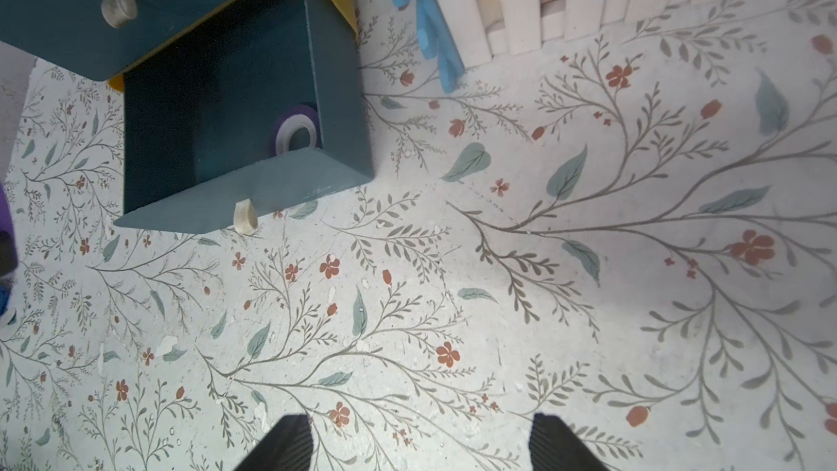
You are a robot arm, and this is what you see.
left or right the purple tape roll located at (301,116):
left
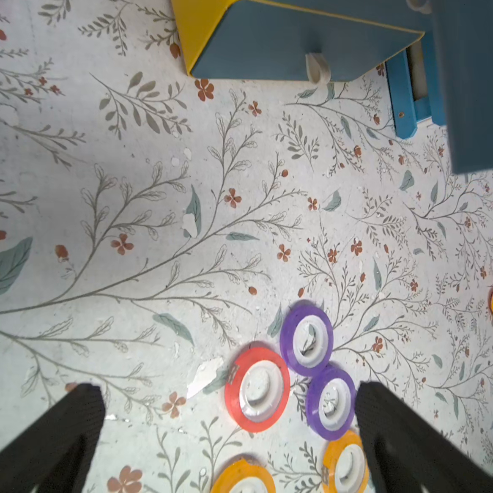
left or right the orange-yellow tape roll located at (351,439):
right
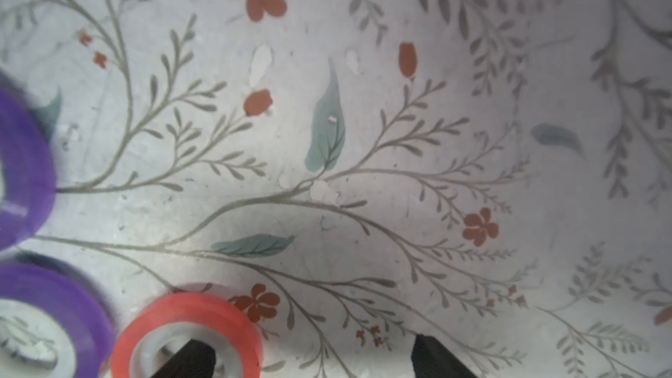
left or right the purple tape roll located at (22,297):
left
